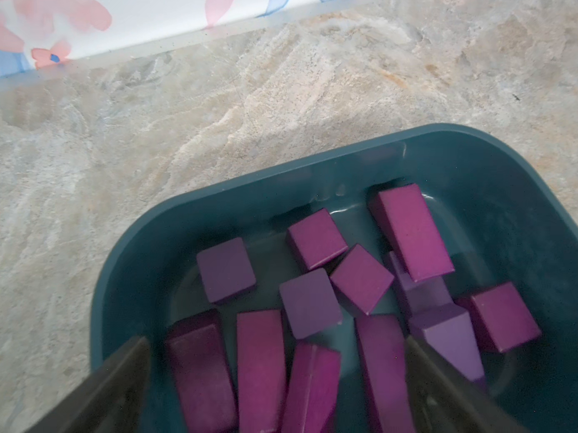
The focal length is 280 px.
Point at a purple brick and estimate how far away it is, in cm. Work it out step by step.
Pixel: (196, 350)
Endpoints: (174, 380), (228, 369)
Apparent size = √((228 − 174)² + (380 − 369)²) = 55 px
Actual size ≈ 3.0 cm
Depth = focal length × actual size / apparent size = 280 × 3.0 / 55 = 15.3 cm
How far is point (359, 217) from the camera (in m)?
0.210
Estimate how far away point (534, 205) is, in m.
0.158
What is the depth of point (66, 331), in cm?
18.2
